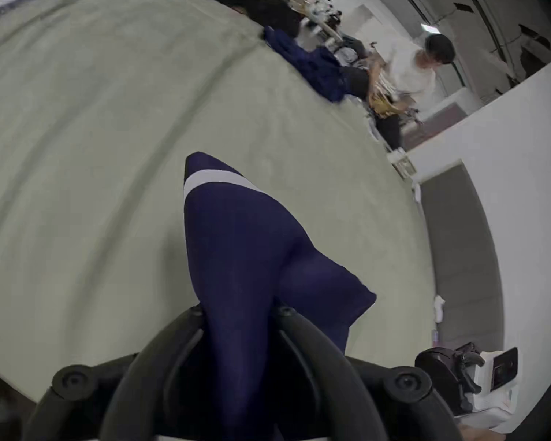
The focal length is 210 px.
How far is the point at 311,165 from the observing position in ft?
1.274

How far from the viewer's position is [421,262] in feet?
2.393

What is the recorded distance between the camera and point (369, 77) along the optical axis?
3.309 ft

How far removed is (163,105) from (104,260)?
21.2 centimetres

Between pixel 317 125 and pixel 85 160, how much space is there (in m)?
0.477

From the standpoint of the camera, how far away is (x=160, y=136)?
212mm

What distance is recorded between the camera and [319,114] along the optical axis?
1.678 ft

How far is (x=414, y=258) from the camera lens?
663mm

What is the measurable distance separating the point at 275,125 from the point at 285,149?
5.6 cm

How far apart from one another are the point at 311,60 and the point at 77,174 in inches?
27.00

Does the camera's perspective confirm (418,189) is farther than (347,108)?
Yes

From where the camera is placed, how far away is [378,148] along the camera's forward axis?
0.802 meters

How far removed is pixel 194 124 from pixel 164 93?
71mm

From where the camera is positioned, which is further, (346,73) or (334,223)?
(346,73)

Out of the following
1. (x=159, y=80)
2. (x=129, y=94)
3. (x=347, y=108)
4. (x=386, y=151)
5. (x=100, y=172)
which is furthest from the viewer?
(x=386, y=151)

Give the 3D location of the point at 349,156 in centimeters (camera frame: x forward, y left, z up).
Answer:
(53.2, -20.6, 17.2)

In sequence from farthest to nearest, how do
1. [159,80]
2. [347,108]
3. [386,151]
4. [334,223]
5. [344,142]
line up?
[386,151], [347,108], [344,142], [334,223], [159,80]

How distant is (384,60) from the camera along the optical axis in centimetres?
91.6

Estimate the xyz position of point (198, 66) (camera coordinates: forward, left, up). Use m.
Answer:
(0.292, 0.130, 0.281)

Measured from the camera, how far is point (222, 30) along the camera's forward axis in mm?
402

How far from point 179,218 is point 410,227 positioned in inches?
32.54

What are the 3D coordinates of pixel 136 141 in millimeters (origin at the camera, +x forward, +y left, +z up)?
(190, 157, 91)

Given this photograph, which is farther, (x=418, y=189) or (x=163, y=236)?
(x=418, y=189)
